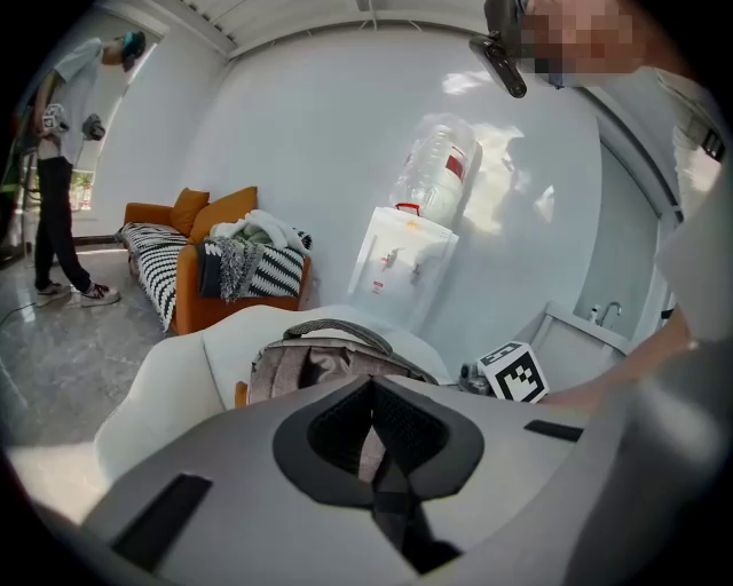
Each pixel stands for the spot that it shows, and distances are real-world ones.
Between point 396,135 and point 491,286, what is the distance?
948mm

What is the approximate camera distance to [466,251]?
0.773 m

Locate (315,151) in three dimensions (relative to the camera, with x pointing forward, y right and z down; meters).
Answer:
(0.841, -0.311, -0.842)

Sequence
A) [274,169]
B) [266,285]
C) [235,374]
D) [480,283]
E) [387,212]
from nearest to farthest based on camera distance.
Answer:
[235,374] < [387,212] < [266,285] < [480,283] < [274,169]

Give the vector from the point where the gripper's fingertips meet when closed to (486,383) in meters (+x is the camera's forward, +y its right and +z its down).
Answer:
(0.049, 0.126, 0.051)

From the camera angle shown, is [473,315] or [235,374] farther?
[473,315]

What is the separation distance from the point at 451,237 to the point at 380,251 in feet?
0.772

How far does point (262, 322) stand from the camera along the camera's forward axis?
40.7cm

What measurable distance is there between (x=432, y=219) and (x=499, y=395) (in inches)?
23.36

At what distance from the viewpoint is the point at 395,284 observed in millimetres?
592

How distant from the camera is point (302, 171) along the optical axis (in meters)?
0.877

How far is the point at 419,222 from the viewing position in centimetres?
51.4

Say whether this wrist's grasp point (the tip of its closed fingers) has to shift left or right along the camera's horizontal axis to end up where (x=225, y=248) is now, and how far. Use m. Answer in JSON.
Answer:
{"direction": "left", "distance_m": 0.434}

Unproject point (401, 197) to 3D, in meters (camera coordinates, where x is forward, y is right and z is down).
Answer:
(0.590, 0.126, -0.354)

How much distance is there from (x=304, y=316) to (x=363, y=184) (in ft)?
2.434

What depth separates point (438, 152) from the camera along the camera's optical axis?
48.9 centimetres

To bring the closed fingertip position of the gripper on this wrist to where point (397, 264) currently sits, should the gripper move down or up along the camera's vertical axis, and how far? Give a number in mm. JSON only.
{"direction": "up", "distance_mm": 147}

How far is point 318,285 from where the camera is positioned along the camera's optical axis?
0.967 m

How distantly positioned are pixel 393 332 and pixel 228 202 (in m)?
1.247

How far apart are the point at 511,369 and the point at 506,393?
0.026m

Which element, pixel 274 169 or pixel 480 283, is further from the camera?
pixel 274 169

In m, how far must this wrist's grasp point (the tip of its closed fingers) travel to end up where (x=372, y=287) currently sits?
0.505

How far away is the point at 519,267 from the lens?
0.720 metres

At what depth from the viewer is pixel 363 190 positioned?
0.828 metres

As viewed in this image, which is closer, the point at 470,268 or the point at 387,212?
the point at 387,212

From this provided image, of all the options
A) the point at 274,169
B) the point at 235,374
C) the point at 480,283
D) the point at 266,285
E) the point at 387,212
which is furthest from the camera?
the point at 274,169

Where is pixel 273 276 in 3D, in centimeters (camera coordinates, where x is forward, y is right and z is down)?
(63.2, -37.3, -6.3)
